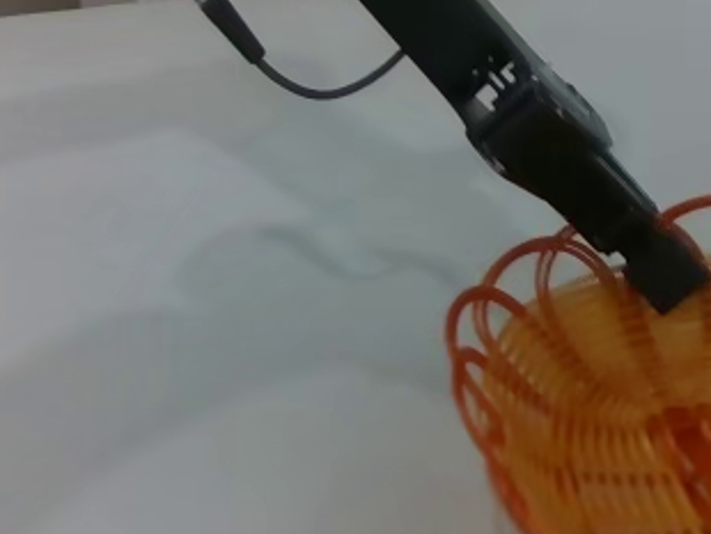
Distance from camera to the point at [436, 496]: does it exceed 800 mm? Return a boolean. Answer: false
I want to know how far the point at [677, 106] is from the camera. Report lengths in mm. Answer in a sentence. Answer: That's 611 mm.
Quick one: depth of the point at [127, 379] in mm? Tell me briefly. Answer: Roughly 449 mm from the viewpoint.
Give me the range from the camera to the point at [652, 406]. Report lengths in mm. Tell me briefly. Answer: About 398 mm from the camera.
The point at [223, 207] — depth in mm? Tell me briefly. Answer: 547 mm or so.
How far into the scene is the point at [558, 503], counting from the camera in mm? Answer in a sentence. Answer: It's about 370 mm away.
What's the depth to the point at [131, 179] in mm? Tell me briefly. Answer: Looks like 569 mm.
